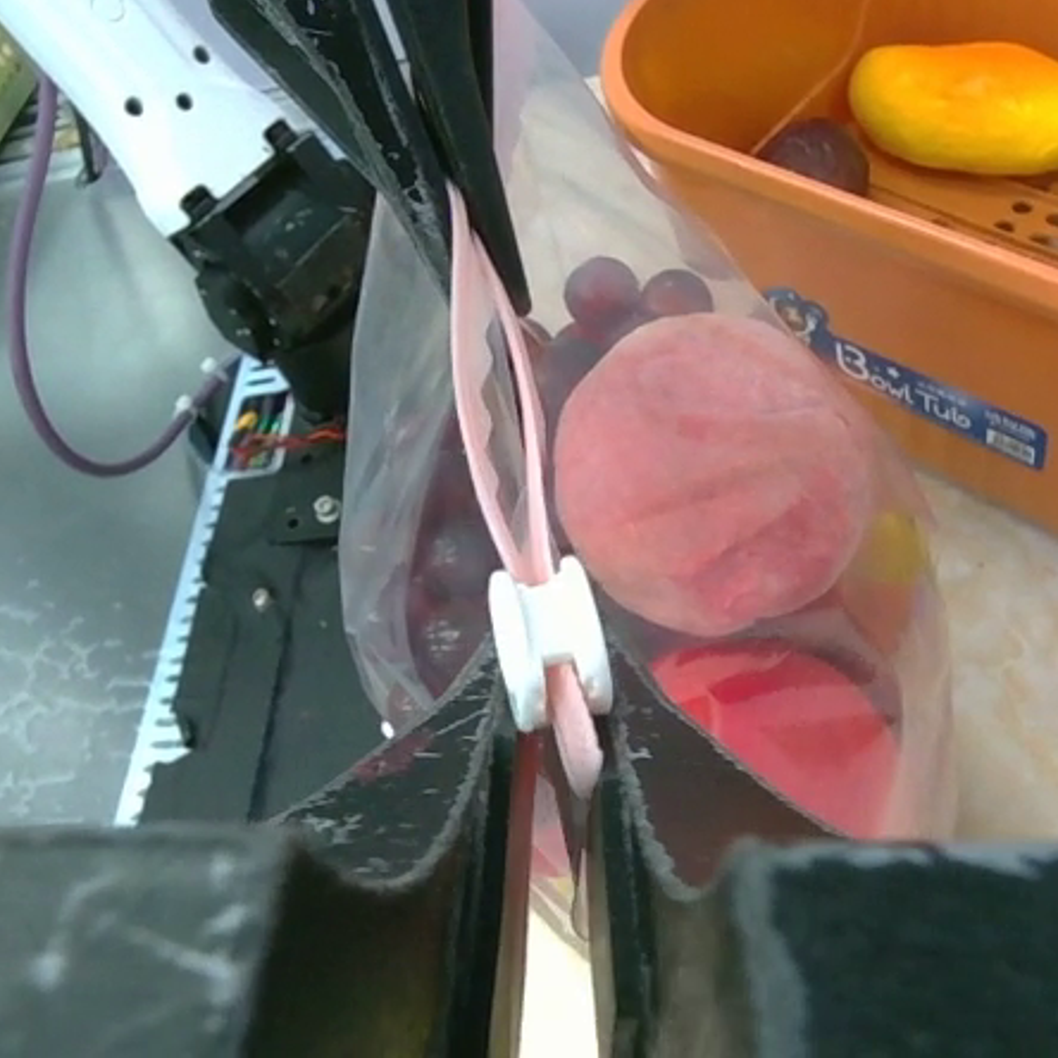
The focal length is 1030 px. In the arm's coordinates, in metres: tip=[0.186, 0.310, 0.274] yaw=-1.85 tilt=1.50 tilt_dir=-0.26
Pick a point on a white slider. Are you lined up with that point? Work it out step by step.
White slider: pixel (546, 642)
Going straight down, the gripper lands at: (559, 635)
Error right in the image ≈ 0.005 m
Error up in the image ≈ -0.016 m
Image right, in the arm's axes = (cos(yaw), sin(yaw)) = (cos(-1.85), sin(-1.85)) = (-0.276, -0.961)
Image up, in the arm's axes = (-sin(yaw), cos(yaw)) = (0.961, -0.276)
Move = error right × image right + error up × image up = 0.005 × (-0.276, -0.961) + (-0.016) × (0.961, -0.276) = (-0.017, 0.000) m
Target = tip + move = (0.186, 0.310) + (-0.017, 0.000) = (0.169, 0.310) m
Distance to move = √((-0.017)² + 0.000²) = 0.017 m
Lined up (within 0.02 m)? 0.017 < 0.02, so yes
